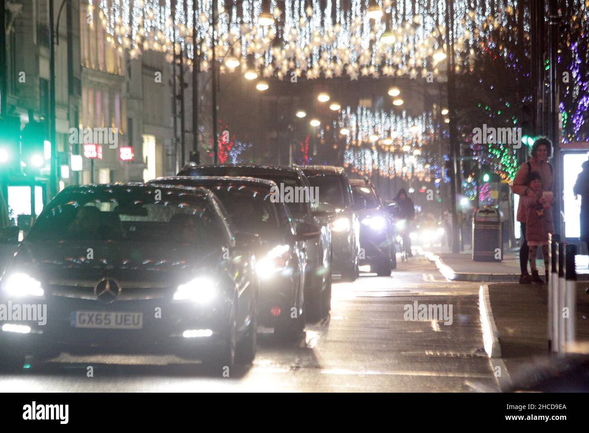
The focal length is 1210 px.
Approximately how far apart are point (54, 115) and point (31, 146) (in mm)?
3619

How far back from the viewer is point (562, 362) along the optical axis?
30.8ft

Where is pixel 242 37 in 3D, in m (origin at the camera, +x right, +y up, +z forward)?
(-1.95, 6.66, 45.16)

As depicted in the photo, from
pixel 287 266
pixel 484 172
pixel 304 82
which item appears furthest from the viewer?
pixel 304 82

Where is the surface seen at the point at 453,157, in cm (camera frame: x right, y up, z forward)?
(483, 179, 3675)

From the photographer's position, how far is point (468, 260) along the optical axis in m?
29.7

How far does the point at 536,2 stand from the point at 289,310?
8.32m

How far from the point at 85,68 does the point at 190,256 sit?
55452mm

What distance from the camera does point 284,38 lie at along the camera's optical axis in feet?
156

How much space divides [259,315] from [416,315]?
3.32 meters

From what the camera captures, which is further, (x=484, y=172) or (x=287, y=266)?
(x=484, y=172)

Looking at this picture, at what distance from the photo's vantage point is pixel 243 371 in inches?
376

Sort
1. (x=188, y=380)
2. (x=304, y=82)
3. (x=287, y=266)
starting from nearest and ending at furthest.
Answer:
(x=188, y=380)
(x=287, y=266)
(x=304, y=82)

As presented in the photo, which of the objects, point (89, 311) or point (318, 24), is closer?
point (89, 311)

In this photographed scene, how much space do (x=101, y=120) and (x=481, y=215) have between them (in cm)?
3945

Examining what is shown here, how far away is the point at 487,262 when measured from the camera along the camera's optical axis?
28.2 metres

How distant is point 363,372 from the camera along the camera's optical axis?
9.64 m

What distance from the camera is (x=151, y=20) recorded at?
2016 inches

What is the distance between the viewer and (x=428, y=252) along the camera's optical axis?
1533 inches

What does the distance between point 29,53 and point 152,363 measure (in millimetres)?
44428

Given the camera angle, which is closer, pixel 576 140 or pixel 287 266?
pixel 287 266

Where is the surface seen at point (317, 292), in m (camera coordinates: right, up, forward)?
(0.26, -0.88, 13.92)

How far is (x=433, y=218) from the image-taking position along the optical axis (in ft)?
201
